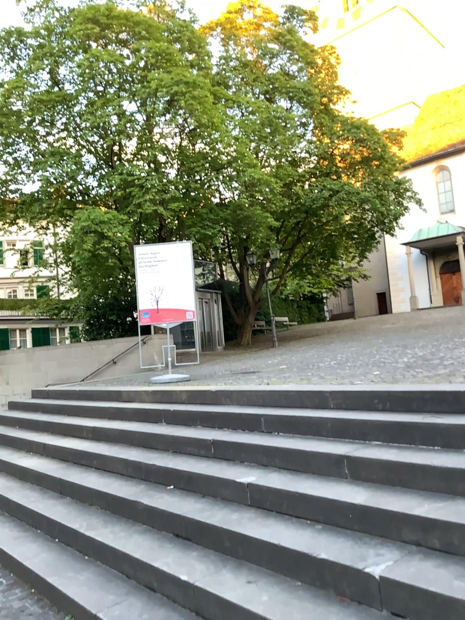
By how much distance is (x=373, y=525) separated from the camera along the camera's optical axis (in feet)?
8.28

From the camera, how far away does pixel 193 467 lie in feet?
12.3

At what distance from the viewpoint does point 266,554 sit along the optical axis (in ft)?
8.62

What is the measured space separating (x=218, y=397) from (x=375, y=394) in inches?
63.8

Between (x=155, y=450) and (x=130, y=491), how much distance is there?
0.53 meters

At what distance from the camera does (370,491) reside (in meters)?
2.71

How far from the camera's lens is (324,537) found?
2.55 m

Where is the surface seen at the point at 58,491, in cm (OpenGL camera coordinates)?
(-148, -161, -440)

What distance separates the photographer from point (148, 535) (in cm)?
330

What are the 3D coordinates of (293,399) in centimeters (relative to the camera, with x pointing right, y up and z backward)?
(49, -77, -412)

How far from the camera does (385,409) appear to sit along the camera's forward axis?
11.3 ft

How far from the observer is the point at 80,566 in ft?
10.8

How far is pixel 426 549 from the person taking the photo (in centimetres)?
229

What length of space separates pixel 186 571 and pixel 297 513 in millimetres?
676

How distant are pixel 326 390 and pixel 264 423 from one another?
0.56 metres

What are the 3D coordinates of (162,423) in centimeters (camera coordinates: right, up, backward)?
(-65, -113, -482)
